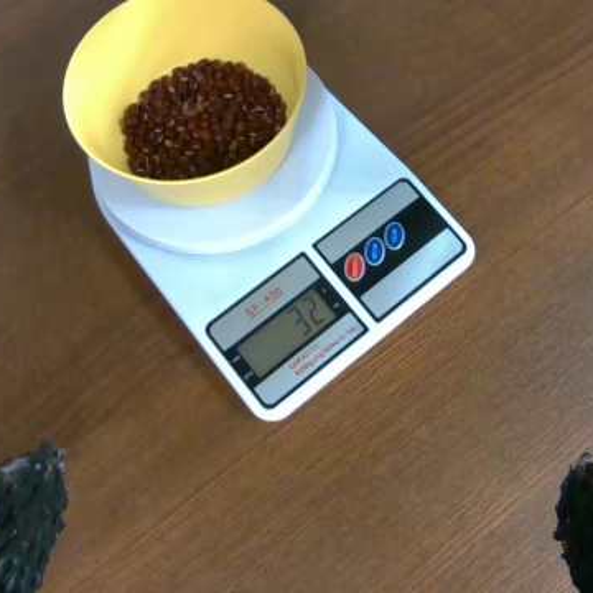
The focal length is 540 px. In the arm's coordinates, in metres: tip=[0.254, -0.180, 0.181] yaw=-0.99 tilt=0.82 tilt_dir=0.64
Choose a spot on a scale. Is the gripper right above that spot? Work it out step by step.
Scale: pixel (285, 247)
Spot straight below the gripper: (341, 495)
Gap right in the image ≈ -0.030 m
Gap up in the image ≈ 0.127 m
Image right, in the arm's axes = (cos(yaw), sin(yaw)) = (cos(-0.99), sin(-0.99)) = (0.549, -0.836)
Image up, in the arm's axes = (-sin(yaw), cos(yaw)) = (0.836, 0.549)
Move = gap right × image right + gap up × image up = -0.030 × (0.549, -0.836) + 0.127 × (0.836, 0.549) = (0.090, 0.095) m
New position = tip + move = (0.254, -0.180) + (0.090, 0.095) = (0.344, -0.085) m
Distance to move = √(0.090² + 0.095²) = 0.131 m
Lined up (within 0.02 m)? 0.131 ≥ 0.02, so no
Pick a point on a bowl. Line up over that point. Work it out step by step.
Bowl: pixel (185, 96)
Spot straight below the gripper: (341, 495)
Gap right in the image ≈ -0.088 m
Gap up in the image ≈ 0.211 m
Image right, in the arm's axes = (cos(yaw), sin(yaw)) = (cos(-0.99), sin(-0.99)) = (0.549, -0.836)
Image up, in the arm's axes = (-sin(yaw), cos(yaw)) = (0.836, 0.549)
Move = gap right × image right + gap up × image up = -0.088 × (0.549, -0.836) + 0.211 × (0.836, 0.549) = (0.128, 0.189) m
New position = tip + move = (0.254, -0.180) + (0.128, 0.189) = (0.382, 0.009) m
Distance to move = √(0.128² + 0.189²) = 0.228 m
Lined up before the move (within 0.02 m)? 0.228 ≥ 0.02, so no
